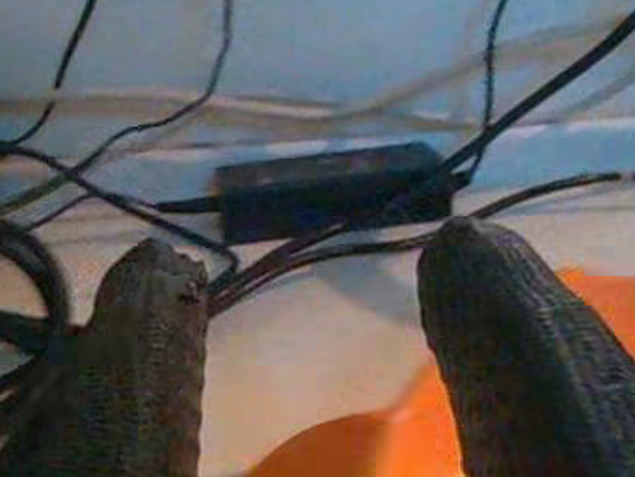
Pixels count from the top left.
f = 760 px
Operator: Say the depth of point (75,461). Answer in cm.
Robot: Looks like 6.2 centimeters.
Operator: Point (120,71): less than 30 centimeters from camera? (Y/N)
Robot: N.
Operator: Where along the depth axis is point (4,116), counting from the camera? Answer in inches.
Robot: That's 17.6 inches.
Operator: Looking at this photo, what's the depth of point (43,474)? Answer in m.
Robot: The depth is 0.061 meters.
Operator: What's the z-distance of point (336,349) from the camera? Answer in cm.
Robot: 31.4 centimeters or so.
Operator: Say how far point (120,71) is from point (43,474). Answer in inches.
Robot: Approximately 16.2 inches.
